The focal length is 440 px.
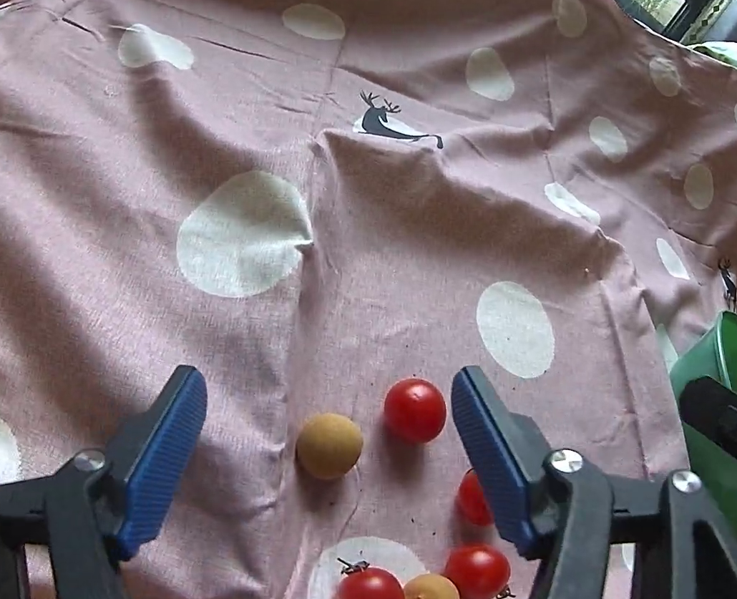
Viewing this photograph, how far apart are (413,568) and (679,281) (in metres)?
0.44

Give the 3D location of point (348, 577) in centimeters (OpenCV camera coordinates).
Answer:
(-0.6, 10.9, 14.7)

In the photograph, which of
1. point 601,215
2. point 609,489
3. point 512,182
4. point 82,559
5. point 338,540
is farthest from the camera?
point 601,215

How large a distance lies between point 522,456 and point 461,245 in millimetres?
216

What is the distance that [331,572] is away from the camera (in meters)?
0.15

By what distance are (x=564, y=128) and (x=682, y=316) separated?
25.5 centimetres

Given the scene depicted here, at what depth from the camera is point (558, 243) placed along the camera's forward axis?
0.31 metres

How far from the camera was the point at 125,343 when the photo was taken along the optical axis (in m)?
0.15

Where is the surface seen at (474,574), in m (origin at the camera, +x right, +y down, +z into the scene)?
(0.047, 0.118, 0.158)

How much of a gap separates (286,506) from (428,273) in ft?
0.54

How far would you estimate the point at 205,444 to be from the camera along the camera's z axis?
0.445 feet

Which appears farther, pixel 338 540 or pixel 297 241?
pixel 297 241

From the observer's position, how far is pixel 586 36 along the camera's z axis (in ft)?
1.55

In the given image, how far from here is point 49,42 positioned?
22.3 cm

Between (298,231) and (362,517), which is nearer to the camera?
(362,517)

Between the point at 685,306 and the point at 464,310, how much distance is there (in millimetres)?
338

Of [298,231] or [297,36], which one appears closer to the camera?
[298,231]

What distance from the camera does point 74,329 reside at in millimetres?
143

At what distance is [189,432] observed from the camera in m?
0.10

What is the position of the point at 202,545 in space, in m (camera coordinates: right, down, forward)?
(-0.054, 0.085, 0.125)

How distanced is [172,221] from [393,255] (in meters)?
0.13

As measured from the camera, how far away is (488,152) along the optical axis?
0.35 m

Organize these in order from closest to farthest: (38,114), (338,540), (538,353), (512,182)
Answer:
1. (338,540)
2. (38,114)
3. (538,353)
4. (512,182)
